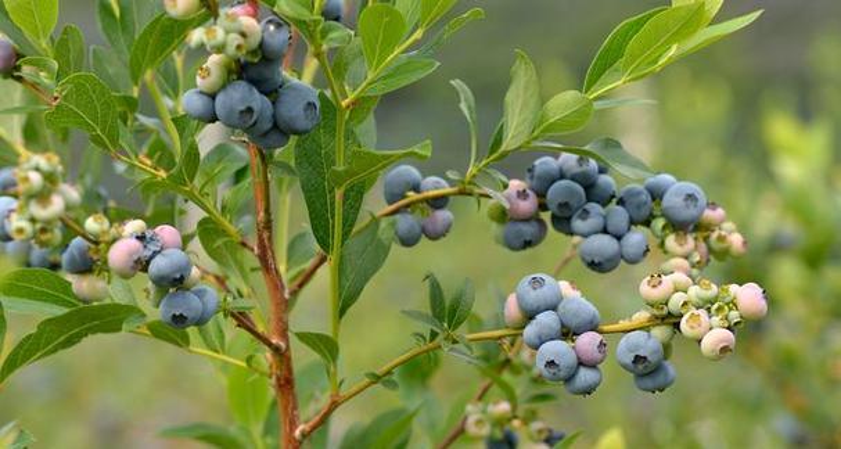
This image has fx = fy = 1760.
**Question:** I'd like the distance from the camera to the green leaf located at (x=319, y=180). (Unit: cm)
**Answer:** Looks like 52 centimeters.

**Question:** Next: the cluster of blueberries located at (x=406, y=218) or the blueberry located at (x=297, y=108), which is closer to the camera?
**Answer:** Pretty sure it's the blueberry.

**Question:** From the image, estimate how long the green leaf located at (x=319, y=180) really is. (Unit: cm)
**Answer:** around 5 centimeters

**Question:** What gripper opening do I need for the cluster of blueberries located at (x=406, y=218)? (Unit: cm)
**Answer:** Somewhere near 2 centimeters.

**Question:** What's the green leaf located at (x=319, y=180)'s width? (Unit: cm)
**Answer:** roughly 2 centimeters

